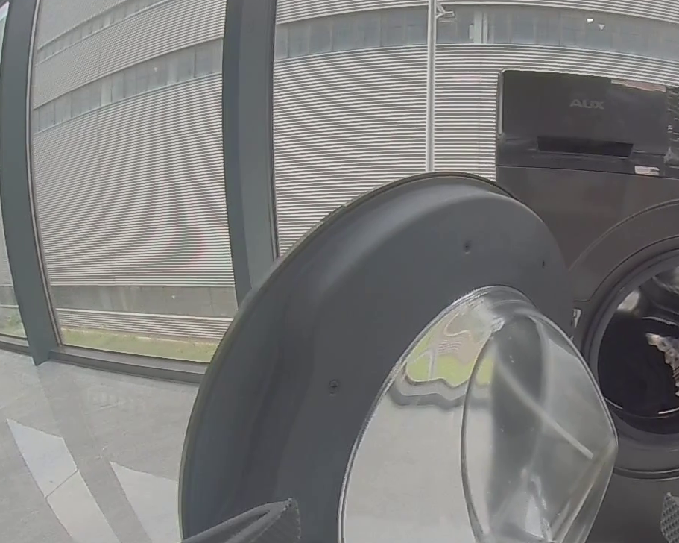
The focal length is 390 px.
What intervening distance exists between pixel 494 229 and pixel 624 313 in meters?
0.379

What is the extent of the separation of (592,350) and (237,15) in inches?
49.62

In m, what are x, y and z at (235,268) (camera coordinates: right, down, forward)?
(-0.323, -0.013, 1.246)

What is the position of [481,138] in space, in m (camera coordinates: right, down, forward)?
(0.385, -0.390, 1.033)

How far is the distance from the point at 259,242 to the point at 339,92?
1.699 ft

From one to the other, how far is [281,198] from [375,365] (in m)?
1.151

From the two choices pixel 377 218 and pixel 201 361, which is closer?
pixel 377 218

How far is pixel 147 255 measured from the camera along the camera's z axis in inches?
61.76

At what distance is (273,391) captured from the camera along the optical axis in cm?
18.5

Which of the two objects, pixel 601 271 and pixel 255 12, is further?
pixel 255 12

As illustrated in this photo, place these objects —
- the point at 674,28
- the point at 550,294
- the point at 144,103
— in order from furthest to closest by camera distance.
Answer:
1. the point at 144,103
2. the point at 674,28
3. the point at 550,294

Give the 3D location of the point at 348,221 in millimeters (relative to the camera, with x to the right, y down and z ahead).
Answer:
(4, -27, 212)

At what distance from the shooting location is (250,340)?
0.620 feet

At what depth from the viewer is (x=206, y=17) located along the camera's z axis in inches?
49.45

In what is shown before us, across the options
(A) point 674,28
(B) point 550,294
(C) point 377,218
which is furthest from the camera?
(A) point 674,28

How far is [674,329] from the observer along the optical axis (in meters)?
0.450

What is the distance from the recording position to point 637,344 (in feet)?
1.581

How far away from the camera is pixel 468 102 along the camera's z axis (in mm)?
1027

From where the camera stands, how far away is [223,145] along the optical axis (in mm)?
1176

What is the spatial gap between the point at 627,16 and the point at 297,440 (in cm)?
130.7

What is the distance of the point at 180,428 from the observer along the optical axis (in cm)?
123.9

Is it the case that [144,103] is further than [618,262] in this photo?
Yes

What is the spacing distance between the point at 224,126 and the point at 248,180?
17.4cm
